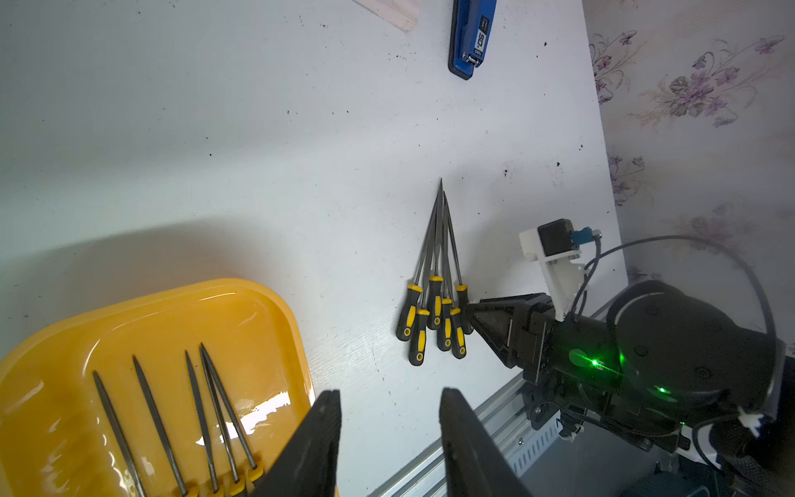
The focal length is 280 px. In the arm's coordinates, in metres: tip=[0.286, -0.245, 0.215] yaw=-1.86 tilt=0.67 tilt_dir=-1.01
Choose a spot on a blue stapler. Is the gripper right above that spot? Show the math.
Blue stapler: pixel (465, 56)
Spot straight below the gripper: (297, 302)
Gap right in the picture ≈ 0.195 m
Gap up in the picture ≈ 0.274 m
Picture right, in the arm's axes = (cos(yaw), sin(yaw)) = (cos(-1.86), sin(-1.86)) = (-0.285, -0.958)
Picture up, in the arm's axes = (-sin(yaw), cos(yaw)) = (0.958, -0.285)
Move = gap right * picture right + gap up * picture up = 0.195 * (-0.285, -0.958) + 0.274 * (0.958, -0.285) = (0.207, -0.265) m
Goal = tip + move = (0.286, -0.245) + (0.207, -0.265) = (0.493, -0.510) m
Length of the move = sqrt(0.207^2 + (-0.265)^2) = 0.336 m
Lined up (within 0.02 m)? 0.336 >= 0.02, so no
